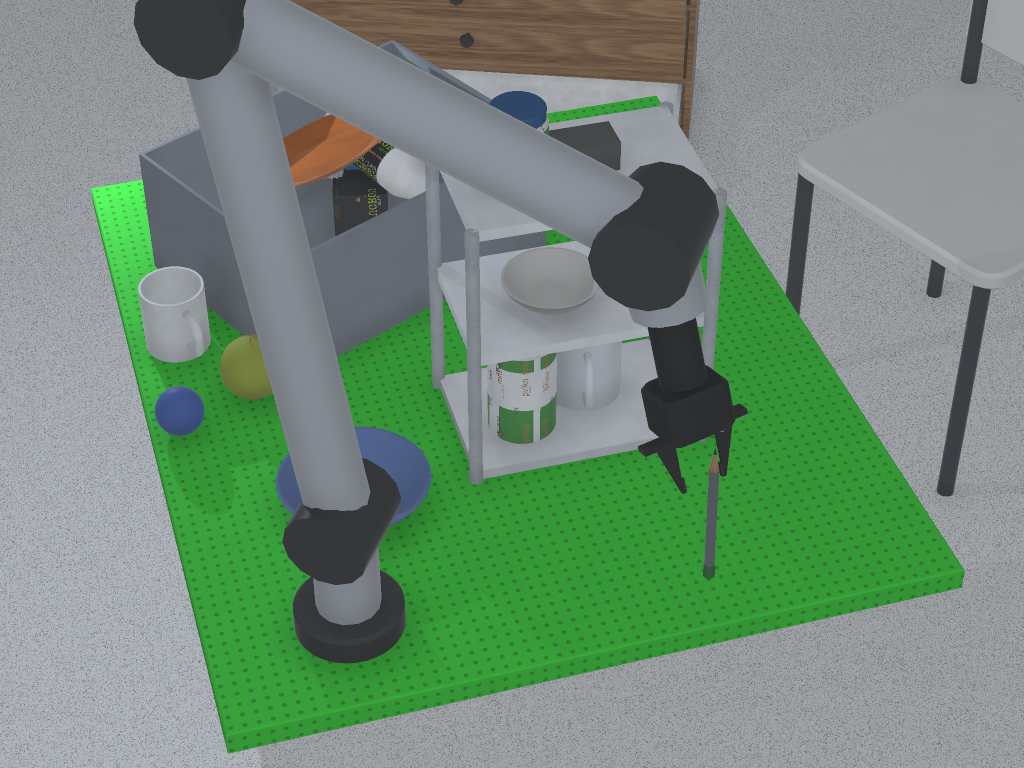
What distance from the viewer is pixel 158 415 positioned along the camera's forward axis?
92.71 inches

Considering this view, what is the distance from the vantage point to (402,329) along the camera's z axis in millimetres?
2531

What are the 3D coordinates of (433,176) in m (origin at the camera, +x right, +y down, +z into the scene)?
(-0.085, -0.226, 2.251)

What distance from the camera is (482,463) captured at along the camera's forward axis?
2306 mm

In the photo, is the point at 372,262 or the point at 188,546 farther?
the point at 372,262

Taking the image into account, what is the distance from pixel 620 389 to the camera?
2.42m

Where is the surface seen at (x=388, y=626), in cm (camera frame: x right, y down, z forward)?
(-12.6, 24.7, 210.8)

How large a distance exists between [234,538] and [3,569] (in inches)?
45.55

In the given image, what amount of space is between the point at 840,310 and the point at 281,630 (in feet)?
6.18

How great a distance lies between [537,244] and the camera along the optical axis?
2.65m

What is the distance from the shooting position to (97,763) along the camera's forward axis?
2.99m

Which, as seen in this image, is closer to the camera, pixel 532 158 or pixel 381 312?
pixel 532 158

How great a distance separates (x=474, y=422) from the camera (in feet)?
7.41

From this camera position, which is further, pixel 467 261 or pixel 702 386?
pixel 467 261

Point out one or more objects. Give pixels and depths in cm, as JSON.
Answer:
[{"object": "bowl", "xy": [549, 280], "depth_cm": 230.7}, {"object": "mug", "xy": [174, 314], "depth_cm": 243.8}]

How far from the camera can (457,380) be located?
2.44 meters

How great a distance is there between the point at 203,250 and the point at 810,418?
0.75 m

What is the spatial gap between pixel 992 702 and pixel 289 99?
137.0 cm
